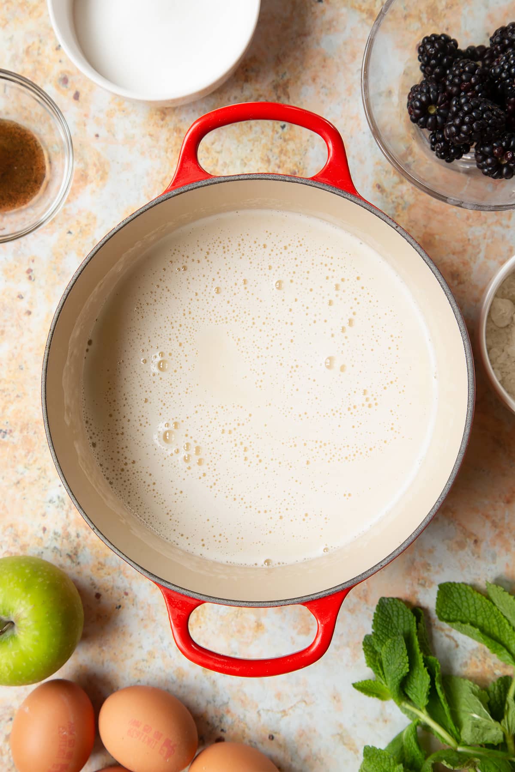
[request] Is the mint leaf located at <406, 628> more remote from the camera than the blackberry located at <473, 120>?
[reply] yes
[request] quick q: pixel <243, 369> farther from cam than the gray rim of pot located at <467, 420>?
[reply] yes
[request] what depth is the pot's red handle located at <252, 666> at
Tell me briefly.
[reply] Depth: 40.5 centimetres.
